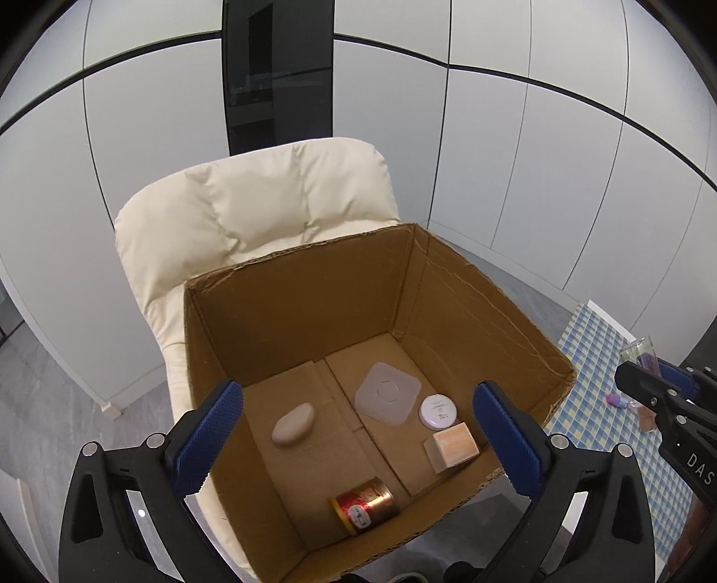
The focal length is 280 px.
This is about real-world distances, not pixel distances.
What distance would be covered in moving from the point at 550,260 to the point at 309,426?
4.496 feet

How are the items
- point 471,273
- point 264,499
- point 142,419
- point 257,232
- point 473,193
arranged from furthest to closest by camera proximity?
point 473,193 → point 142,419 → point 257,232 → point 471,273 → point 264,499

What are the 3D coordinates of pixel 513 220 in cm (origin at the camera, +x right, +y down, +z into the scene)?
(80.6, -42.6, 120.1)

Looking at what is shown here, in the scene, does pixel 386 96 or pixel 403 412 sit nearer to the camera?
pixel 403 412

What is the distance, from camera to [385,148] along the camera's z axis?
3.418 feet

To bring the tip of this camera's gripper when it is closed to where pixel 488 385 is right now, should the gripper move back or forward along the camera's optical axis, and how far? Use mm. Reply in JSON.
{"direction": "back", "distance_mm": 33}

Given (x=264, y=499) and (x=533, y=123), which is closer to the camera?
(x=264, y=499)

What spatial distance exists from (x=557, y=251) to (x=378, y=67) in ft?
3.808

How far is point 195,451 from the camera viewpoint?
6.5cm

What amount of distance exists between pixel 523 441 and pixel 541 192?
137.9 centimetres

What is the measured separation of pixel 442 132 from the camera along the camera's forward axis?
1.230 meters

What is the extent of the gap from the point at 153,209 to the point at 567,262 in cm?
155.0

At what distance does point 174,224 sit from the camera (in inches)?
13.22

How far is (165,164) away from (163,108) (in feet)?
0.512

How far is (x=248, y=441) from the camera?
0.288 metres

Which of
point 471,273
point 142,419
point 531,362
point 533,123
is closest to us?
point 531,362

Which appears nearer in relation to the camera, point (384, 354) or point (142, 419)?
point (384, 354)

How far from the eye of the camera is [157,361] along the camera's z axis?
0.781m

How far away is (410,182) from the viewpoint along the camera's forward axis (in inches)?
50.95

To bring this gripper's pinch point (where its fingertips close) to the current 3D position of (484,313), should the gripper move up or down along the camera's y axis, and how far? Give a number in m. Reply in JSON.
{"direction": "up", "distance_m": 0.023}

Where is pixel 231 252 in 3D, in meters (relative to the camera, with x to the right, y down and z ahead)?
(-0.213, -0.086, 0.427)

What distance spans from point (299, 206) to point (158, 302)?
29.1 centimetres

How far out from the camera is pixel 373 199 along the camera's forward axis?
19.22 inches

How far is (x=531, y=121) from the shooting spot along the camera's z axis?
85.8 cm

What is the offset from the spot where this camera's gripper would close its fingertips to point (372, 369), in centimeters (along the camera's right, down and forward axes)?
(2.3, 6.4, 27.0)

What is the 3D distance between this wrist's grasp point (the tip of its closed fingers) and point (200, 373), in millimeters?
152

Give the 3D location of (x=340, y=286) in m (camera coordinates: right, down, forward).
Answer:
(-0.021, -0.022, 0.359)
